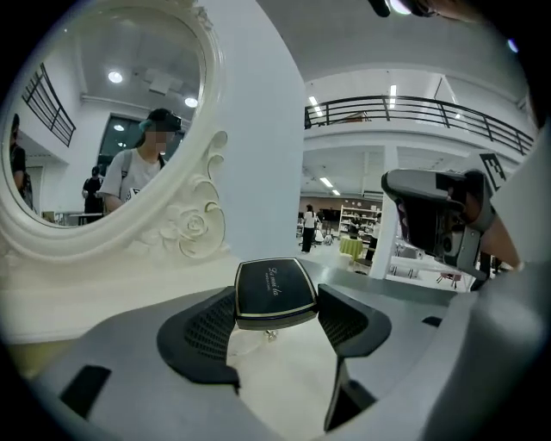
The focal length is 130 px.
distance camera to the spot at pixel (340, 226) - 425.8 cm
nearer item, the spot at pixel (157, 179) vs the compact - The compact
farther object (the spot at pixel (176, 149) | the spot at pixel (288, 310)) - The spot at pixel (176, 149)
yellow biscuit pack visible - No
